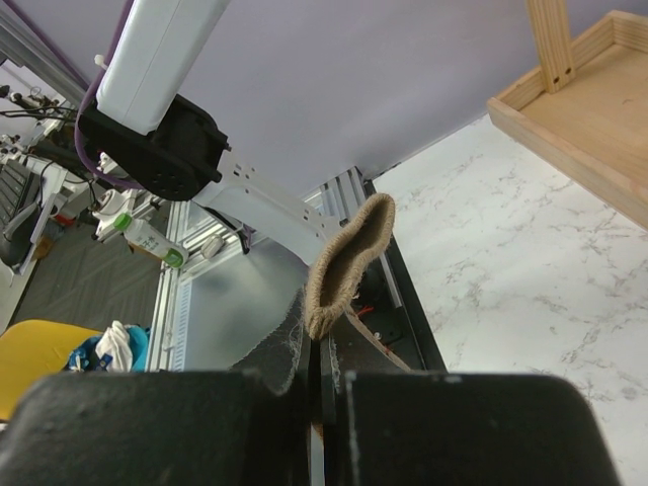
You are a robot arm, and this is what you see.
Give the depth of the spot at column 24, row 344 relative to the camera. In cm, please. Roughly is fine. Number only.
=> 149
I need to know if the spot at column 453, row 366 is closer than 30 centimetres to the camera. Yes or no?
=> No
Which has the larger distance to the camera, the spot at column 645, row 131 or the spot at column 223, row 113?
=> spot at column 223, row 113
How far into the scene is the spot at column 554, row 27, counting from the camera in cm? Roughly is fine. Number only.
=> 58
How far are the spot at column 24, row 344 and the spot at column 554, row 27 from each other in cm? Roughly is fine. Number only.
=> 187
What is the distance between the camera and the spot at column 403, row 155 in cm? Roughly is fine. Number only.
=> 85
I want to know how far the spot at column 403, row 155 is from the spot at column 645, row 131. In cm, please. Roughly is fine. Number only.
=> 41
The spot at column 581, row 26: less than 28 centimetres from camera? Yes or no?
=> No
